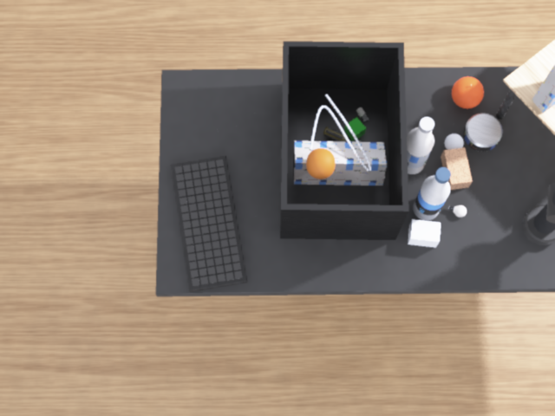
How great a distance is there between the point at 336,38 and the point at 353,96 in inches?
37.01

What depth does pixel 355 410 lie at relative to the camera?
2770mm

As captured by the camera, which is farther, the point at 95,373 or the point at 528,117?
the point at 95,373

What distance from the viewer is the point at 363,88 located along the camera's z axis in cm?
224.0

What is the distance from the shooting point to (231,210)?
2142 mm

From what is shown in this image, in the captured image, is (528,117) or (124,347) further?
(124,347)

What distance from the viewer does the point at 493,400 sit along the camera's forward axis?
2780 mm

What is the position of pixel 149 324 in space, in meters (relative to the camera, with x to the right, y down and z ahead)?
(-0.383, 0.349, 2.844)

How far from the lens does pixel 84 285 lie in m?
2.879

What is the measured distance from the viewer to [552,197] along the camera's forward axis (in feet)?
6.418

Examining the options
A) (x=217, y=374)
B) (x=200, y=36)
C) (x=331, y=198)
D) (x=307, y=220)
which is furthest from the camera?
(x=200, y=36)

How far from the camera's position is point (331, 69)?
2.145 m

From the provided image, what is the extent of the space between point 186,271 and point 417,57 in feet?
4.448

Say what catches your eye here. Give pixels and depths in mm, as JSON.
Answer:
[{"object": "bottle", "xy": [433, 195], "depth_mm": 2005}, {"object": "box", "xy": [457, 167], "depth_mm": 2144}]

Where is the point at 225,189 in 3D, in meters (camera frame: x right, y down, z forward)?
(-0.119, -0.042, 2.154)

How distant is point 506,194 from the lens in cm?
217.1

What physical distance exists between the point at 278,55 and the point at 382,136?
0.993 meters

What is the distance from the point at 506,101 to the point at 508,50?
104.8cm
